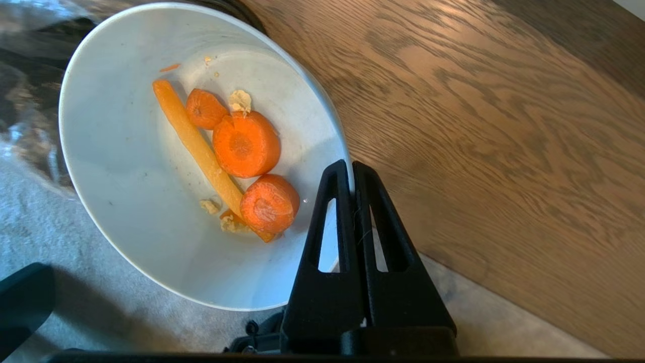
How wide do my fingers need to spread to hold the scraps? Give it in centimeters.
3.2

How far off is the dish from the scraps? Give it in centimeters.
5.9

